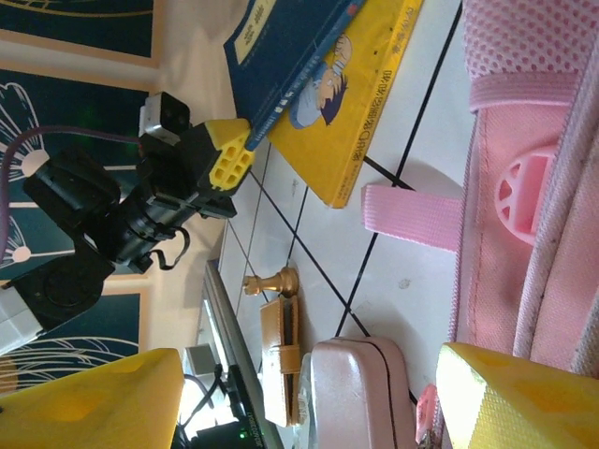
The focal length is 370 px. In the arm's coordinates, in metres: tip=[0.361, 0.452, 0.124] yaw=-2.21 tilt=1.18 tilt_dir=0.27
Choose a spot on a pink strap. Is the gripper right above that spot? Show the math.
Pink strap: at (413, 217)
Spot straight below the gripper: (554, 331)
Error right in the image ≈ -0.057 m
Error up in the image ≈ 0.053 m
Image right, in the arm's axes = (cos(yaw), sin(yaw)) = (cos(-2.21), sin(-2.21)) = (-0.597, -0.803)
Image up, in the arm's axes = (-sin(yaw), cos(yaw)) = (0.803, -0.597)
Move = error right × image right + error up × image up = -0.057 × (-0.597, -0.803) + 0.053 × (0.803, -0.597) = (0.077, 0.014) m
New position = tip + move = (0.361, 0.452) + (0.077, 0.014) = (0.438, 0.466) m
Distance to move = √(0.077² + 0.014²) = 0.078 m
Lined up (within 0.02 m)? 0.078 ≥ 0.02, so no
